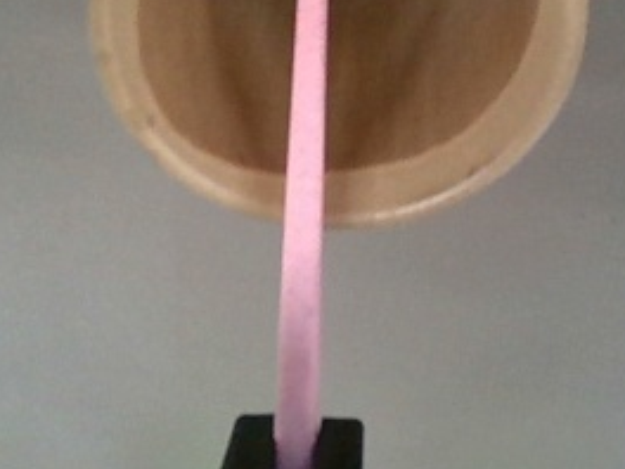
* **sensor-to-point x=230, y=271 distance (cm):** 35.5
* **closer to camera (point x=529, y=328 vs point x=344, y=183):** point x=344, y=183
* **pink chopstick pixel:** x=301, y=185
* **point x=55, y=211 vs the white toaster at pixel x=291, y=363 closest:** not in view
